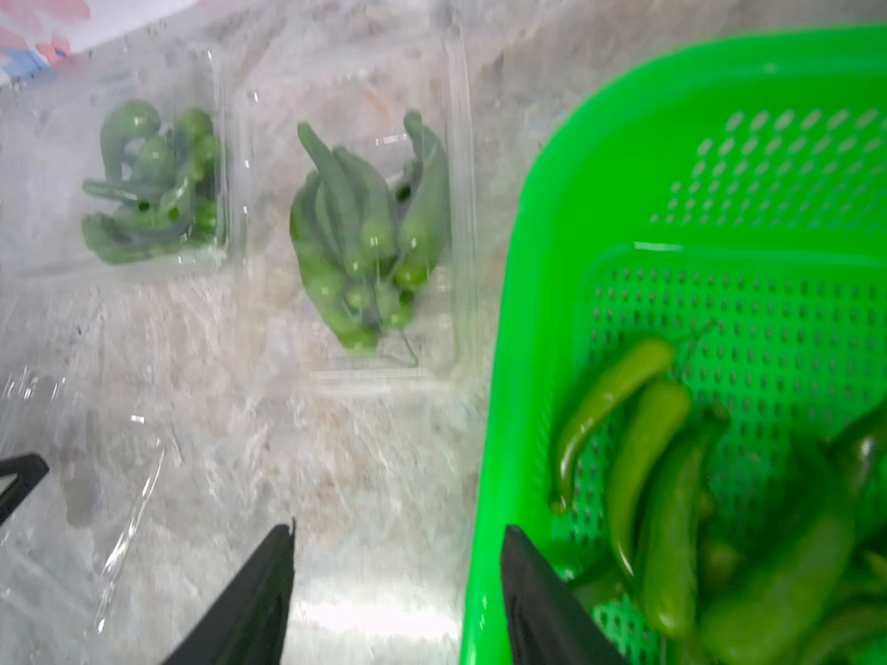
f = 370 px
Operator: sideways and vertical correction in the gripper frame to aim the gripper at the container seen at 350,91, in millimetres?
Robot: Left: 44 mm / up: 113 mm.
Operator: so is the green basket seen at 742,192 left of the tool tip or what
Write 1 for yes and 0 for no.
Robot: 0
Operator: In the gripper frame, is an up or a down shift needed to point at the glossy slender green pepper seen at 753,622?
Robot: Down.
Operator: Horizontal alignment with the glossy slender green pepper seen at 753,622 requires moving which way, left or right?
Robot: Right.
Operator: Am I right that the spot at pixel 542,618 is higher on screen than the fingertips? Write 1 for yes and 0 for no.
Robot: 0.
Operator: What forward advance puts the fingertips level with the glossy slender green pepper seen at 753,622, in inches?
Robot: Approximately 0.7 in.
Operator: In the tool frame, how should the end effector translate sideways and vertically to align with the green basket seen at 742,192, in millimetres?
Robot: Right: 144 mm / up: 66 mm.
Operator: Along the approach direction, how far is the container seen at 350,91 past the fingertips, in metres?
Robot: Approximately 0.252 m.
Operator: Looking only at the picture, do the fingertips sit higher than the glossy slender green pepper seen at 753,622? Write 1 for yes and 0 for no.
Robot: 1.
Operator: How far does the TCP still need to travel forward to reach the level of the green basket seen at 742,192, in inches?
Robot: Approximately 4.3 in.
